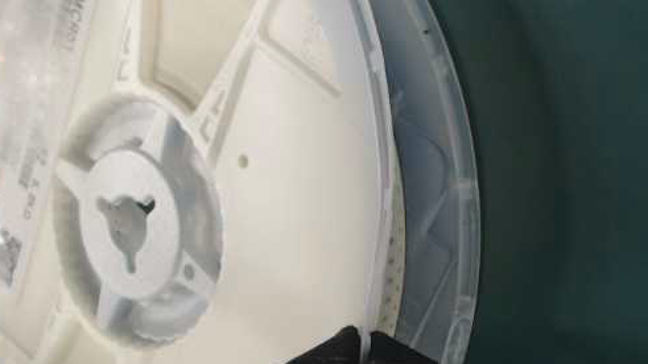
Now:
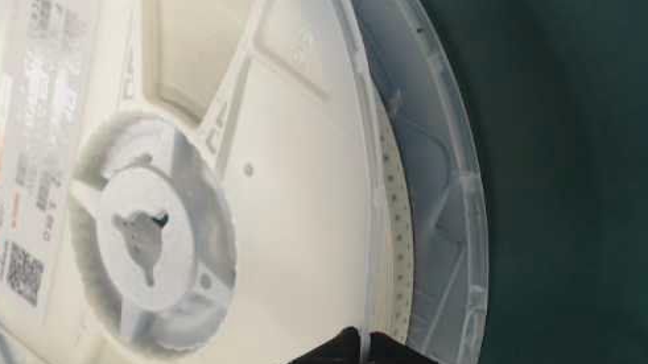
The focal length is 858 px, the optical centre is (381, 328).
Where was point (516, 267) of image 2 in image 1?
moved
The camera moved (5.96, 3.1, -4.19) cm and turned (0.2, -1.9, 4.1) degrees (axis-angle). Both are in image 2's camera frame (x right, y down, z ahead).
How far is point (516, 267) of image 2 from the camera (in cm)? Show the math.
Match in image 1: it moved, so can't triangulate
Estimated depth ≈ 16.0 cm
